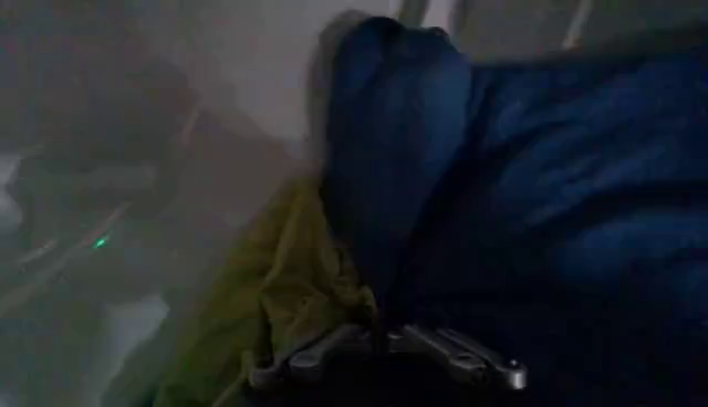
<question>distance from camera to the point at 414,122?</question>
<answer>14.0 cm, roughly.</answer>
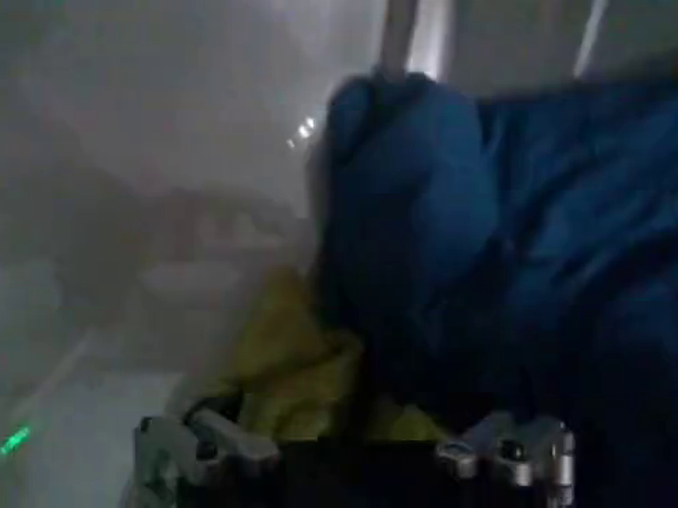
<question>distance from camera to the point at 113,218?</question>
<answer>15.3 cm, roughly.</answer>
